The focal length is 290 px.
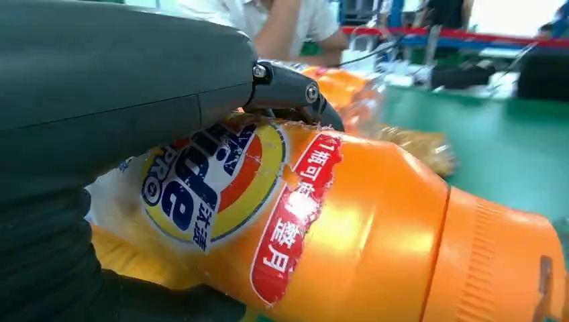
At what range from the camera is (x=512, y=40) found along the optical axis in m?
1.509

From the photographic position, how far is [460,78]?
2.065 ft

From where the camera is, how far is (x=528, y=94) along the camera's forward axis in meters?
0.550

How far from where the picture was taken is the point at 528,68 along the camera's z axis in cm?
54.2

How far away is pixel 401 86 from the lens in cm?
61.7

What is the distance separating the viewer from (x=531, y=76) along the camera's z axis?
0.540 meters

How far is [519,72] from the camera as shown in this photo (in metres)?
0.553

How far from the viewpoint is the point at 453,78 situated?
2.069ft
